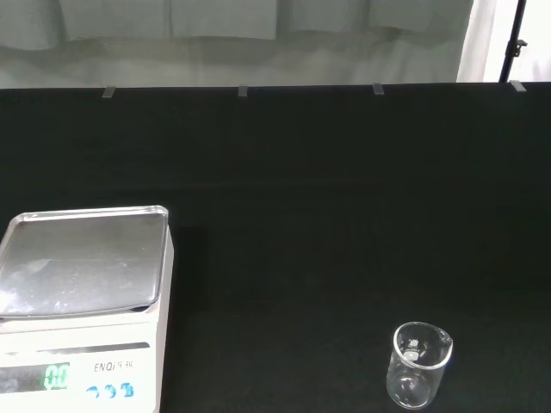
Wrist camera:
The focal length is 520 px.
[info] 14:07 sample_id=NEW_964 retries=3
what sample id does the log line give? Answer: NEW_964
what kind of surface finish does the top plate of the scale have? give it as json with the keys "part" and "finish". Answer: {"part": "top plate of the scale", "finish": "smooth, shiny metal"}
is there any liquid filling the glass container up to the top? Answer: no, it looks empty.
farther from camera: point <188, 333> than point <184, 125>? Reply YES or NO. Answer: NO.
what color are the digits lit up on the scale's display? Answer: green
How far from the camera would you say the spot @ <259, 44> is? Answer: 120.0 cm.
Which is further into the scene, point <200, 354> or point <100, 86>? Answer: Point <100, 86>.
